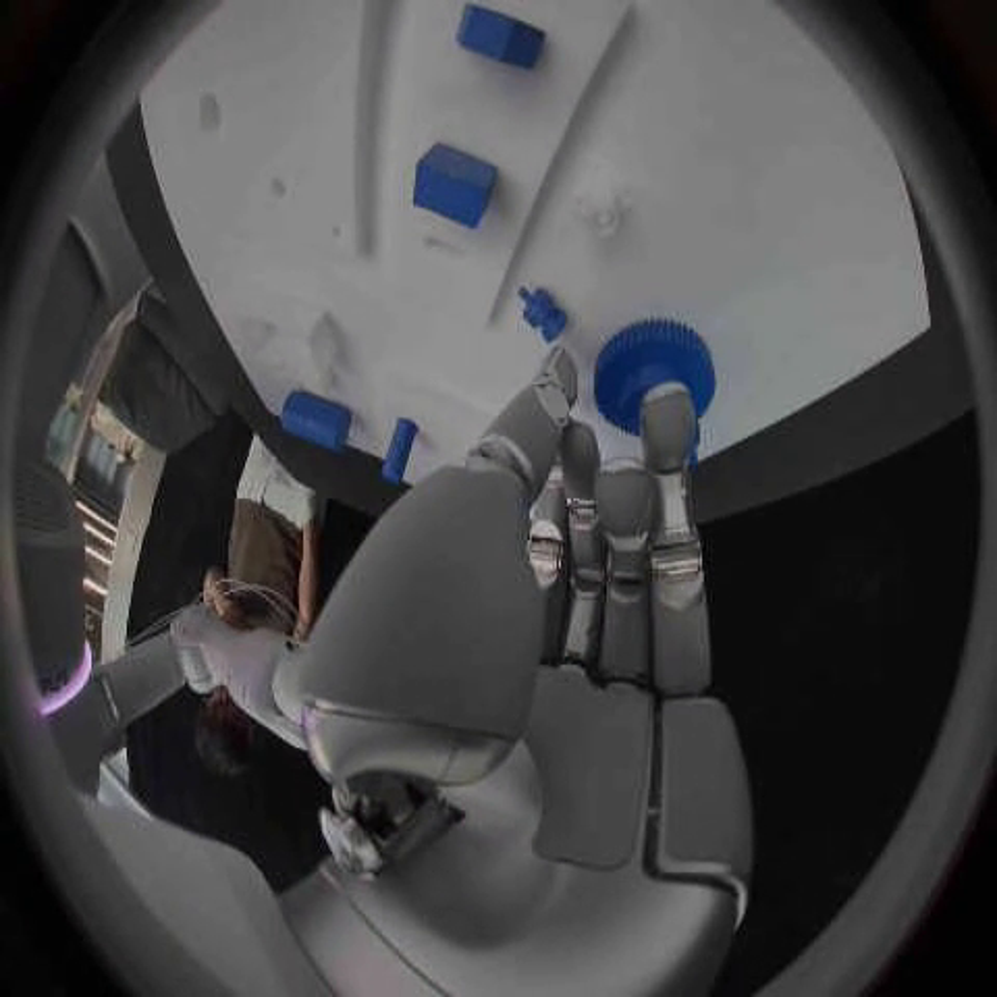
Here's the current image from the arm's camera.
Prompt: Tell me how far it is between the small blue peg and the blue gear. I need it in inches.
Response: 2.1

